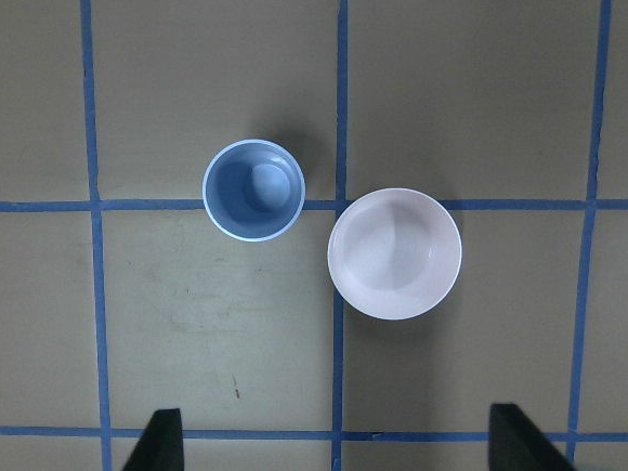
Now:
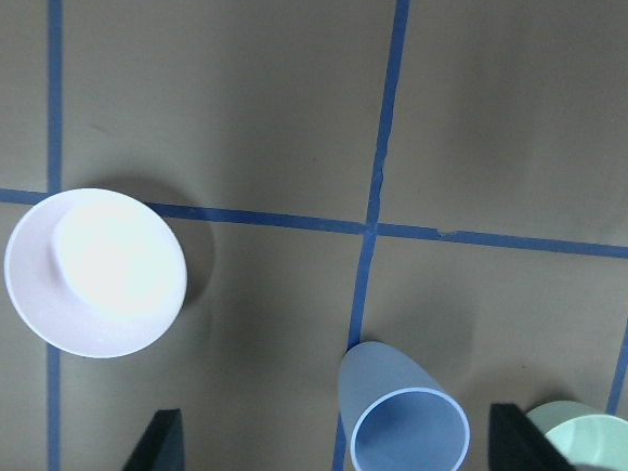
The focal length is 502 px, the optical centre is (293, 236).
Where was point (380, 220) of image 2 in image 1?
[598, 196]
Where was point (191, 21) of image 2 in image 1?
[438, 56]
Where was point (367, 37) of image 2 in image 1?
[577, 50]
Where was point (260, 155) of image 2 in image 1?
[496, 153]
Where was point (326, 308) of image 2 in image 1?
[556, 274]
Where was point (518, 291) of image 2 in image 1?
out of view
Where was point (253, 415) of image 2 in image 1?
[499, 371]
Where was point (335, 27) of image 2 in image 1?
[550, 46]
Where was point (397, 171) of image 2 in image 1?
[610, 154]
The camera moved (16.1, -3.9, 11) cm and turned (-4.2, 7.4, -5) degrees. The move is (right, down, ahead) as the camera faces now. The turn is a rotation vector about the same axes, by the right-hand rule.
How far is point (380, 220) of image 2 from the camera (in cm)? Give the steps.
Same point in image 1: (598, 196)
Lens distortion: small
With the camera's turn undone = (598, 196) rotated by (4.2, -7.4, 5) degrees = (521, 185)
Parallax in x = 521 − 380 = 141 px
Pixels from centre = 521 − 293 = 228 px
Depth = (focal length × move right − pixels from centre × move ahead) / parallax = (502 × 16.1 − 228 × 11) / 141 = (8082.2 − 2508) / 141 = 5574.2 / 141 = 39.5 cm
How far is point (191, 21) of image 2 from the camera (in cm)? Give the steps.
Same point in image 1: (438, 56)
Lens distortion: small
With the camera's turn undone = (438, 56) rotated by (4.2, -7.4, 5) degrees = (390, 30)
Parallax in x = 390 − 191 = 199 px
Pixels from centre = 390 − 293 = 97 px
Depth = (focal length × move right − pixels from centre × move ahead) / parallax = (502 × 16.1 − 97 × 11) / 199 = (8082.2 − 1067) / 199 = 7015.2 / 199 = 35.3 cm
